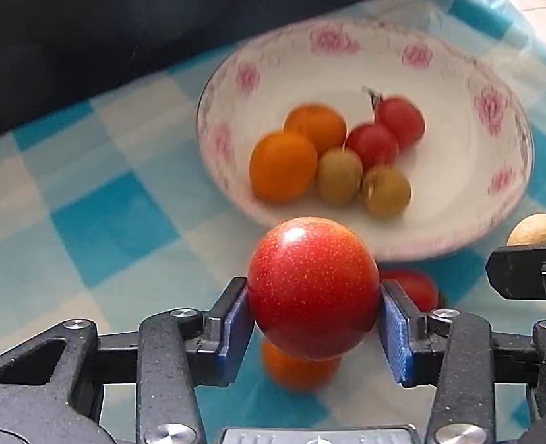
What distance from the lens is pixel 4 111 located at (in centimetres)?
28.1

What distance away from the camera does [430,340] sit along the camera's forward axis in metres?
0.104

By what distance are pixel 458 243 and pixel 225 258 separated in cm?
11.1

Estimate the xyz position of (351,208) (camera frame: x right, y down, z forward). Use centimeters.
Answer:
(4.0, -0.7, 24.8)

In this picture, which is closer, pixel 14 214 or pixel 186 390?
pixel 186 390

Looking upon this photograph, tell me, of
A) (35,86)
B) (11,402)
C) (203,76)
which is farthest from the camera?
(203,76)

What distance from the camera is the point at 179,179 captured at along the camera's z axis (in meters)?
0.272

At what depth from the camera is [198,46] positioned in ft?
1.082

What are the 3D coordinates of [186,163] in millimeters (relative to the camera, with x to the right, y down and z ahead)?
(-49, -33, 279)

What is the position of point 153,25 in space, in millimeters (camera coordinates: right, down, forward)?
(-81, -127, 300)

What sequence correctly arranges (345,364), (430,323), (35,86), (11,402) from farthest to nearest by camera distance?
1. (35,86)
2. (345,364)
3. (430,323)
4. (11,402)

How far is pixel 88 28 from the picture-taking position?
0.279 meters

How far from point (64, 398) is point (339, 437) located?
44 millimetres

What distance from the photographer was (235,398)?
0.202 metres

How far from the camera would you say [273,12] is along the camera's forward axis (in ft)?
1.121

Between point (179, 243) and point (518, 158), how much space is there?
18.3cm

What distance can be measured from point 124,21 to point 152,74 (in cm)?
4.5

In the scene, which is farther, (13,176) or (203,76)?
(203,76)

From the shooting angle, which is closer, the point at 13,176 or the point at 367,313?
the point at 367,313

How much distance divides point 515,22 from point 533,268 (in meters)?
0.285

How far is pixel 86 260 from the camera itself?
0.240 metres

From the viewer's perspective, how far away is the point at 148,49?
311 millimetres

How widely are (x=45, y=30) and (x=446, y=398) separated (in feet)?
0.953
